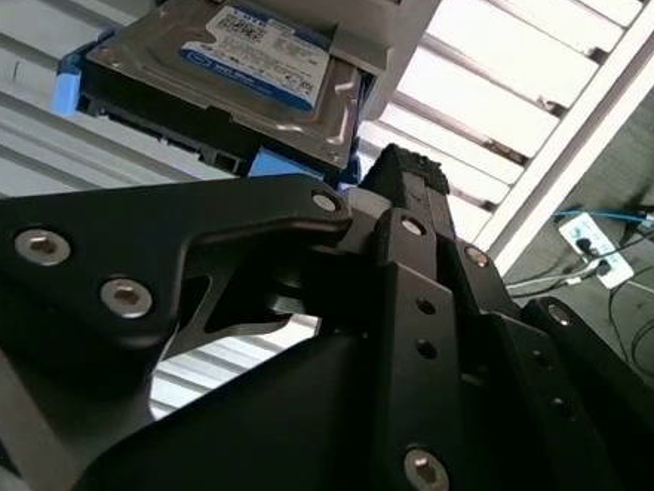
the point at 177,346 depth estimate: 9.6 cm.
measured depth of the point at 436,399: 7.5 cm.
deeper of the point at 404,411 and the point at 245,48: The point at 245,48.
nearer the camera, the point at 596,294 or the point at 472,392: The point at 472,392.
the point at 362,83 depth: 30.8 cm.
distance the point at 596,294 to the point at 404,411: 154.4 cm.
